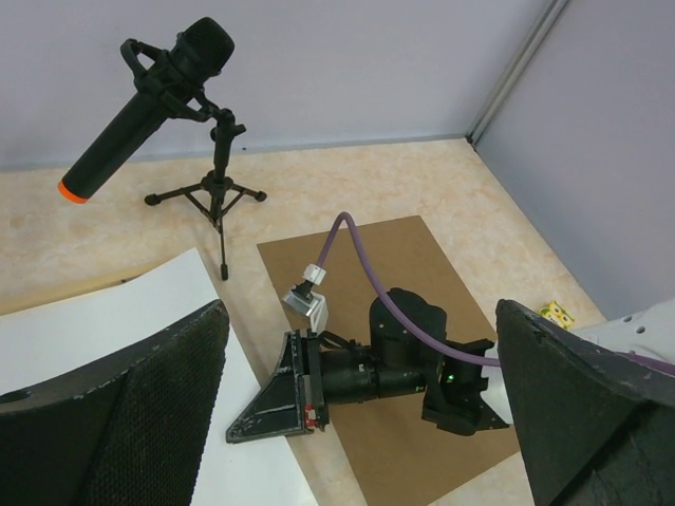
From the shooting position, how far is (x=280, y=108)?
776mm

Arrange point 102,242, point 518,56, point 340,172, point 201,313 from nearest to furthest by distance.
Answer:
1. point 201,313
2. point 102,242
3. point 340,172
4. point 518,56

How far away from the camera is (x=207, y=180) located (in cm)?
61.2

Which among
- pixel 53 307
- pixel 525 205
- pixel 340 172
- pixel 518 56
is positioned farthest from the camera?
pixel 525 205

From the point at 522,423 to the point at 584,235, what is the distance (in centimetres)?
86.6

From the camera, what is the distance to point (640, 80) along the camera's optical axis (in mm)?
727

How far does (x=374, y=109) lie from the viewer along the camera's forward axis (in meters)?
0.868

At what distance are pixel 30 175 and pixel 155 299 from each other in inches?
10.37

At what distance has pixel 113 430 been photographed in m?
0.081

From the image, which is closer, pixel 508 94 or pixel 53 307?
pixel 53 307

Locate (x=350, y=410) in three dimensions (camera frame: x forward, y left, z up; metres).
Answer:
(0.565, -0.016, -0.195)

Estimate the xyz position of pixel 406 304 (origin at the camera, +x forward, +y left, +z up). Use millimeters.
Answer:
(421, -64, -48)

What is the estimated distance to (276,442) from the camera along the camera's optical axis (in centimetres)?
49.6

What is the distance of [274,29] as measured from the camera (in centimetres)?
65.7

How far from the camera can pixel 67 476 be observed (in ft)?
0.226

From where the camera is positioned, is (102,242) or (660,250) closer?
(102,242)

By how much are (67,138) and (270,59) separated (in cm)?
31.5

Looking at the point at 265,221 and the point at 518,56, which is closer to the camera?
the point at 265,221

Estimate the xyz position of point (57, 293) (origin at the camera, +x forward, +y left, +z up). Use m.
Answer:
(0.559, 0.333, -0.048)

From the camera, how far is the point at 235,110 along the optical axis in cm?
74.8

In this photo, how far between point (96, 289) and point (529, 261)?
70.0 cm

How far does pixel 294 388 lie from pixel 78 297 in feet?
0.977

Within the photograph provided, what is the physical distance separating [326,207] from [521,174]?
0.476 m
